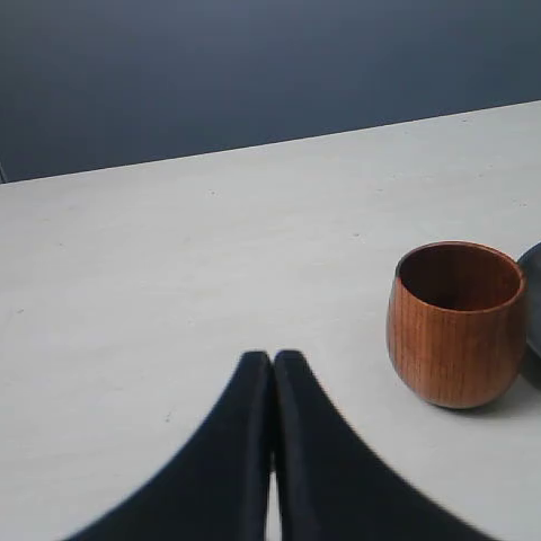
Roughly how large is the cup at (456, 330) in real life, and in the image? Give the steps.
True size: about 9.6 cm
Edges: (450, 408), (463, 242)
Apparent size = sqrt((463 - 450)^2 + (408 - 242)^2) = 167 px
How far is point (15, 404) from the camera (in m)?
0.369
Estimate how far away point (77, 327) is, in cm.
42.8
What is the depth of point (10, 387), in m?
0.382
